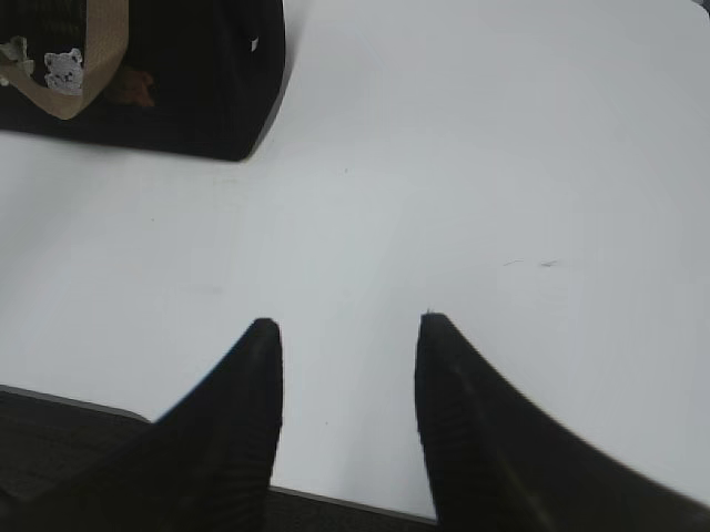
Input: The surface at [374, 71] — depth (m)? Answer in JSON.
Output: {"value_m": 0.529}
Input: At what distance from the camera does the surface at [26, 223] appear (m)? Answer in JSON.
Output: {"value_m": 0.414}
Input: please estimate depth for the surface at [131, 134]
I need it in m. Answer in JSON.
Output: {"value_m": 0.442}
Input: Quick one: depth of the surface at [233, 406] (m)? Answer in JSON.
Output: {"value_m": 0.082}
